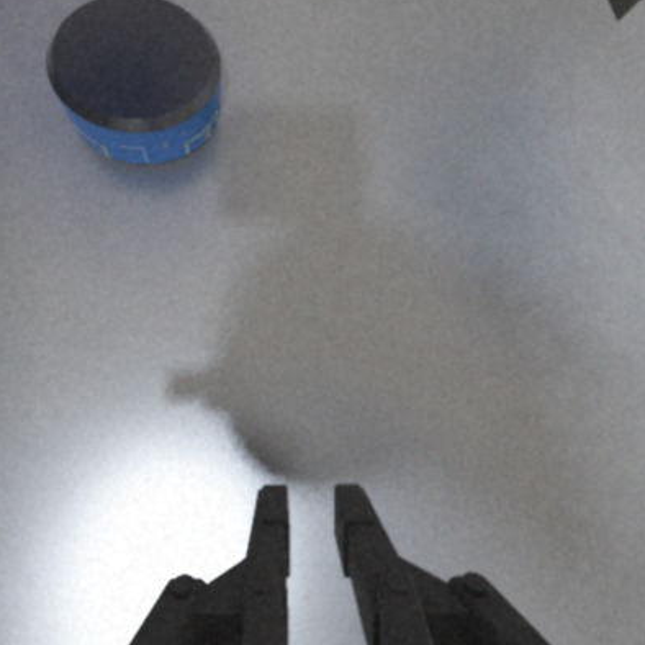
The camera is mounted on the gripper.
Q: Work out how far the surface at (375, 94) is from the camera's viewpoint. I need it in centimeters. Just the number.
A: 25
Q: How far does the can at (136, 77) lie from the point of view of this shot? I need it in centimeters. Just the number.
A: 17
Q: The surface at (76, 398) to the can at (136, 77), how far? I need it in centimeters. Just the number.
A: 15
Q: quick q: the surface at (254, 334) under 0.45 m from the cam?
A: yes
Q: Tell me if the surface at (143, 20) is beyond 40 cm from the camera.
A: no
